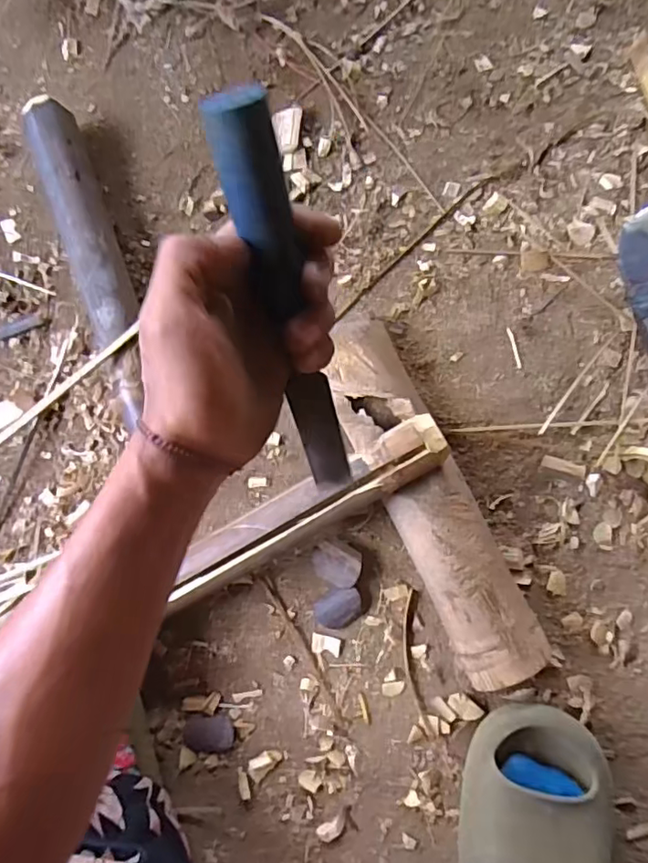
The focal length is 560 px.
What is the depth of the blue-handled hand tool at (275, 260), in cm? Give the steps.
Edges: (231, 89), (322, 486)
Real size parallel to the image plane ≈ 20.5 cm
Size in pixels = √((322 − 231)² + (486 − 89)²) = 407 px
Depth = focal length × real size ÷ size in pixels = 560 × 20.5 ÷ 407 = 28.2 cm
